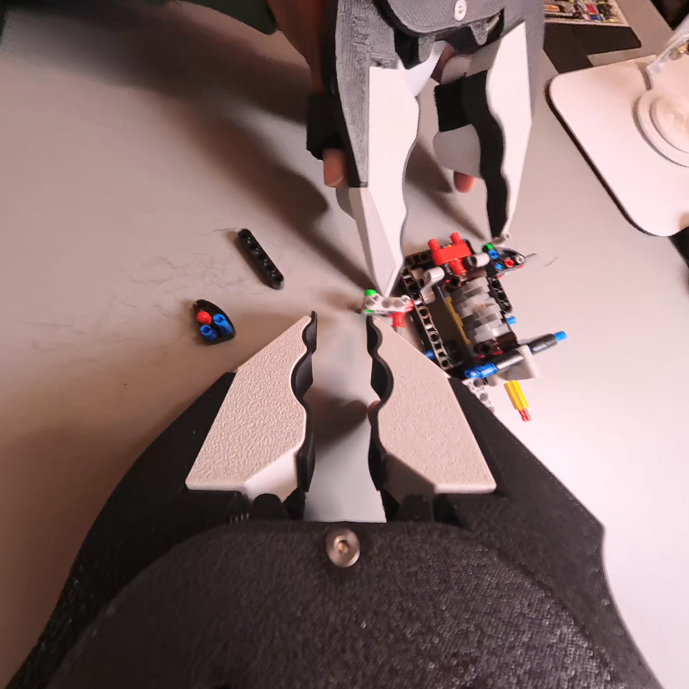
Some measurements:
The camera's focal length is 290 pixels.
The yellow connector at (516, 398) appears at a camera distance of 15 cm.
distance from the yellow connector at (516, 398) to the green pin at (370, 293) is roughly 10 cm
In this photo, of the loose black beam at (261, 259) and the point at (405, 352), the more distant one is the loose black beam at (261, 259).
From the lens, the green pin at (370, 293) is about 16 cm away.
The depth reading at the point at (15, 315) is 14 cm.
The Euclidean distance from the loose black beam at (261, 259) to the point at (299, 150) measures 9 cm.
